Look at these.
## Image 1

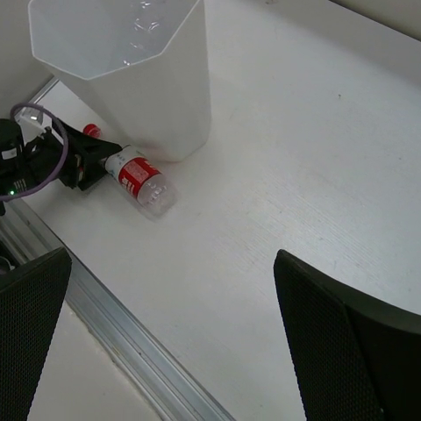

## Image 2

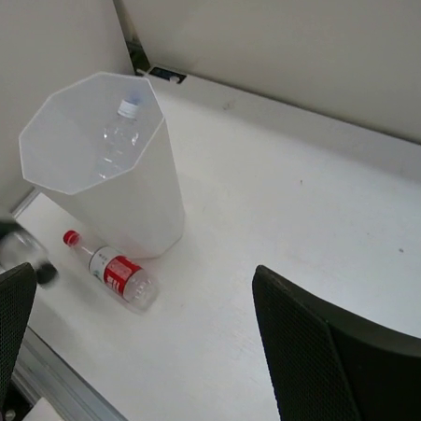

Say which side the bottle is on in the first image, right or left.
left

